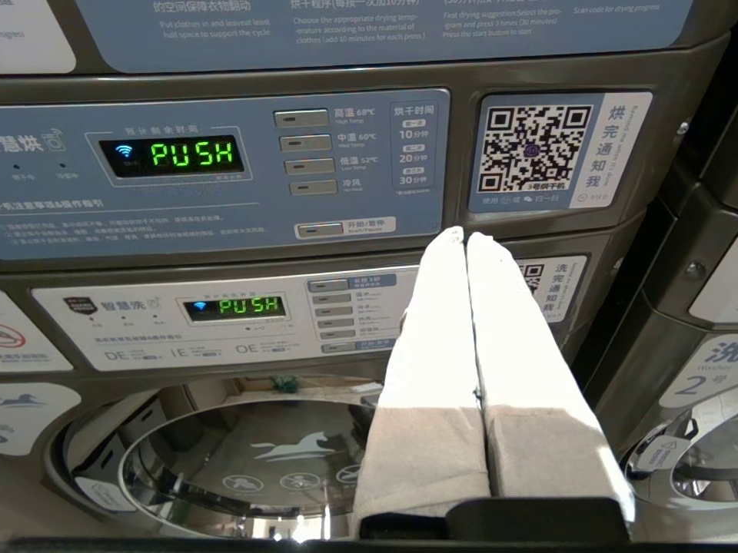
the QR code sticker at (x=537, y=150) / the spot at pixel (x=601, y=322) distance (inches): 13.3
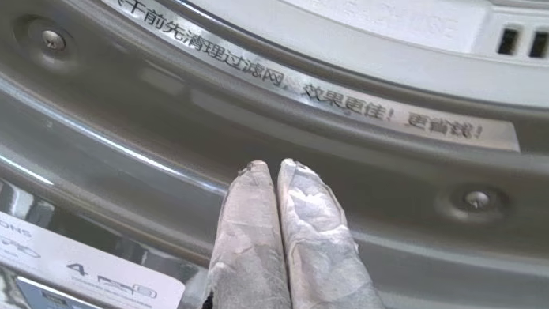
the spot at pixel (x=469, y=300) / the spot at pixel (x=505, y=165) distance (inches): 2.7
